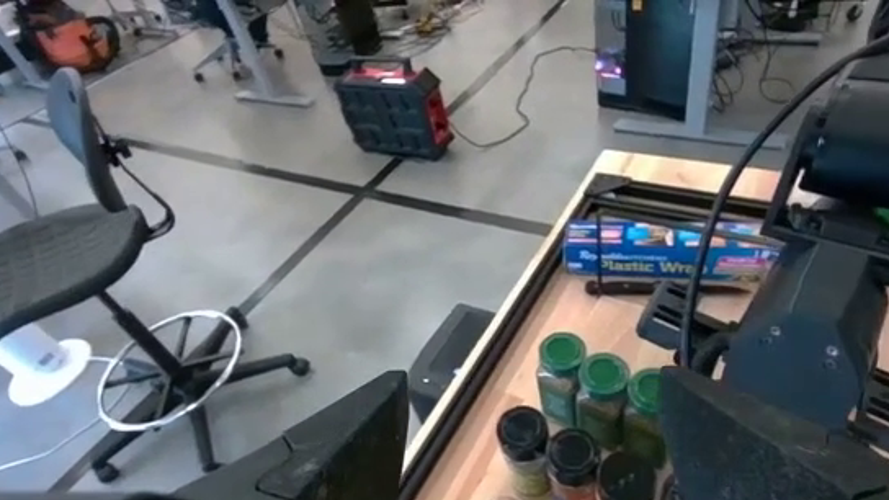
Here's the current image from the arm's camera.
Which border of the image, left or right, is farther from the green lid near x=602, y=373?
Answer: left
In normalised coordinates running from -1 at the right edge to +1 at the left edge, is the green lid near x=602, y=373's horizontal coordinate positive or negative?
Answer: negative
